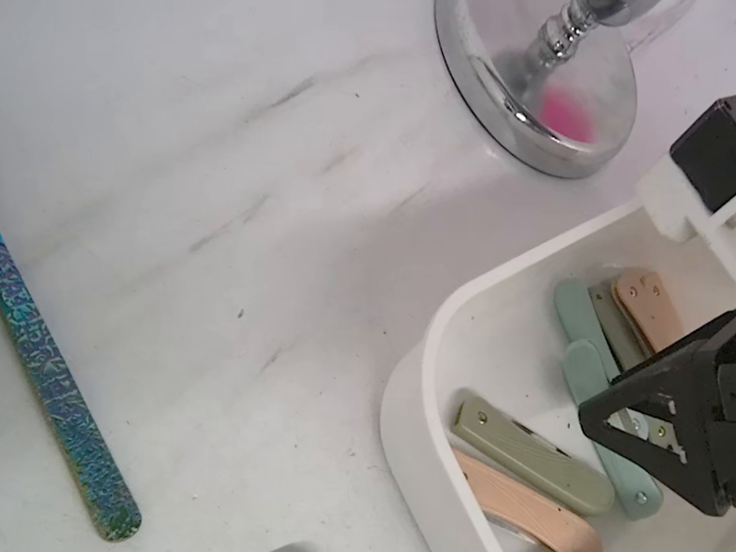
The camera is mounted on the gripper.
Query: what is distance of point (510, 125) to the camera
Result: 36.8 cm from the camera.
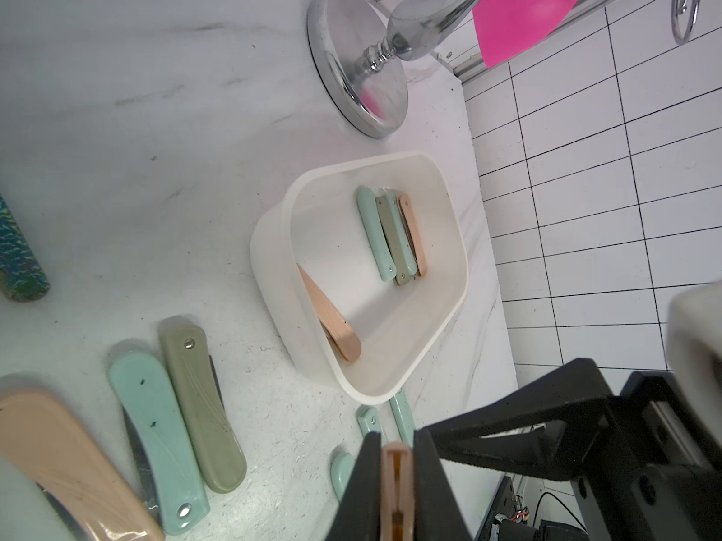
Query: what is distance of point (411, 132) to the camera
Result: 43.9 cm from the camera.
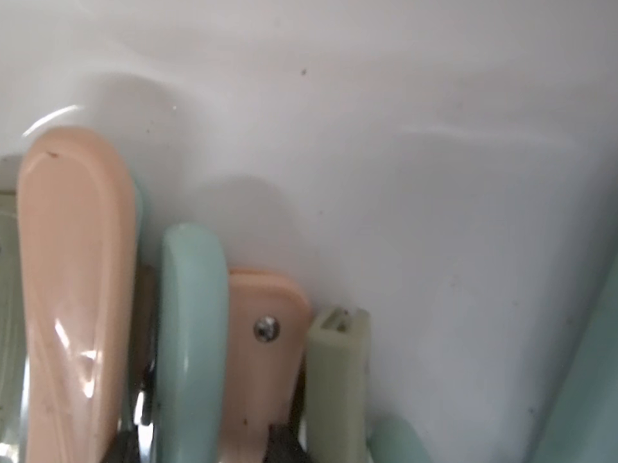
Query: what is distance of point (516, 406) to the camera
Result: 11.4 cm from the camera.
